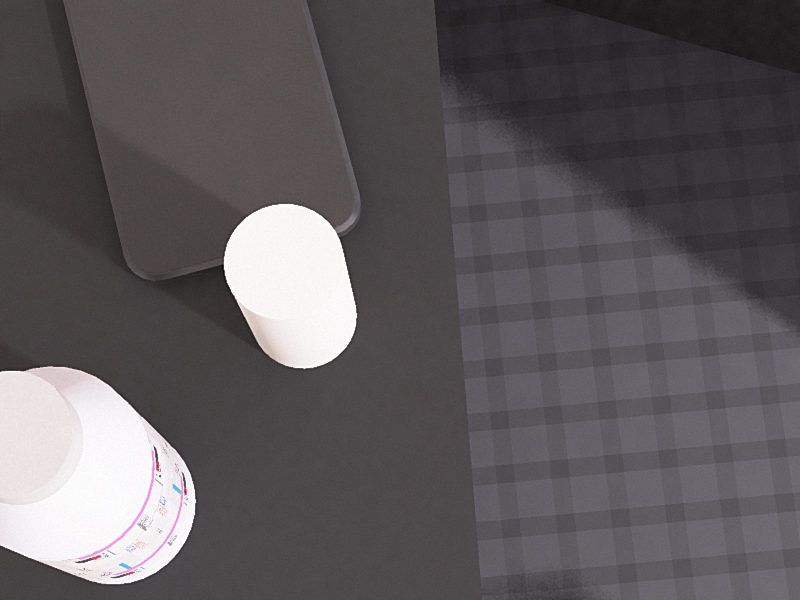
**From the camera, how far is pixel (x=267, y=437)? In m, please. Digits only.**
0.538

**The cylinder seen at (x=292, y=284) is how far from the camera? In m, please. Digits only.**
0.480

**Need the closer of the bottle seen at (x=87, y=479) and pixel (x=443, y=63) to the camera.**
bottle seen at (x=87, y=479)

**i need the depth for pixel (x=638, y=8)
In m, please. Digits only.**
0.770

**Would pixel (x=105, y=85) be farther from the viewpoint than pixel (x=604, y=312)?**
No.

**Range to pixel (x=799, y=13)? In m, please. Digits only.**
0.725

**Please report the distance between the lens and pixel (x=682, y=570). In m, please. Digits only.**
0.735

